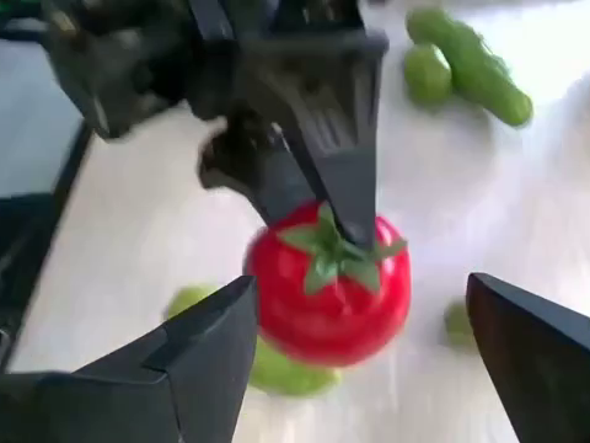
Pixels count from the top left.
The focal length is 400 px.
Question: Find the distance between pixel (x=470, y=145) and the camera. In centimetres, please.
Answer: 34.9 cm

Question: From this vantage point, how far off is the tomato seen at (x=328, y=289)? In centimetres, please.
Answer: 14.2 cm

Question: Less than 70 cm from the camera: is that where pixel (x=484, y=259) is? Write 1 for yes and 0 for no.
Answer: 1

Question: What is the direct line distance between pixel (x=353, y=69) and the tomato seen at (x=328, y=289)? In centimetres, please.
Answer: 8.4 cm

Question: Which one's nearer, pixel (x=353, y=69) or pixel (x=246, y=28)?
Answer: Pixel (x=246, y=28)

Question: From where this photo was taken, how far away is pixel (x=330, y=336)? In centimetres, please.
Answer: 14.1 cm

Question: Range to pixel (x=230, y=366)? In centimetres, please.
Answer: 8.4 cm

